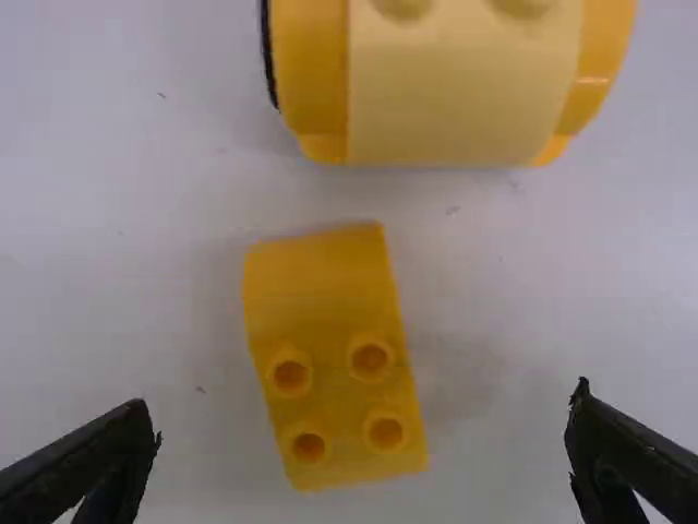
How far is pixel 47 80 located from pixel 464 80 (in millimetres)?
92

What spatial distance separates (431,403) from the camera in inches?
4.43

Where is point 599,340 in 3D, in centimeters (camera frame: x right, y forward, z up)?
(6.2, 10.9, -1.9)

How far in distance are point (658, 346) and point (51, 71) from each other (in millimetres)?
161

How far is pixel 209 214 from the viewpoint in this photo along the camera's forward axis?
101 millimetres

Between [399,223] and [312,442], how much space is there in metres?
0.053

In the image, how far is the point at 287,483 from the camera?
0.117m

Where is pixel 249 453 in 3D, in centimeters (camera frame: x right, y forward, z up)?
(-3.0, 11.5, -5.1)

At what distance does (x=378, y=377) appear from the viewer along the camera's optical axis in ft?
0.285

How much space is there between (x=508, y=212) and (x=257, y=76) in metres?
0.066

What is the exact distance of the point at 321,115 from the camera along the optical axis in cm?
7.3

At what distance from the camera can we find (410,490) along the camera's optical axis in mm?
118

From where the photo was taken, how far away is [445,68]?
6.1cm

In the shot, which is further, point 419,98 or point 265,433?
point 265,433

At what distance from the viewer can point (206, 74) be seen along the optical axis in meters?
0.095

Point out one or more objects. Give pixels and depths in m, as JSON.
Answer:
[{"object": "loose yellow block", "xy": [333, 354], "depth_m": 0.087}]

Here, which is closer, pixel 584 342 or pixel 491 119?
pixel 491 119

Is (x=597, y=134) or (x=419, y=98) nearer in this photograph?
(x=419, y=98)
